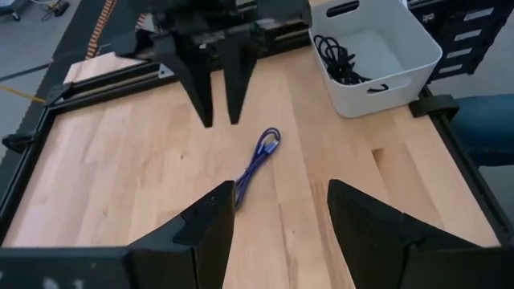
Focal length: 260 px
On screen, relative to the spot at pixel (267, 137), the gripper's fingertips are lower.
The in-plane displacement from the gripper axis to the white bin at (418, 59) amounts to 0.22 metres to the right and 0.05 metres up.
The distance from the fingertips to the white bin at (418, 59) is 0.37 metres.
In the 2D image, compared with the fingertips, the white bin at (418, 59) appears higher.
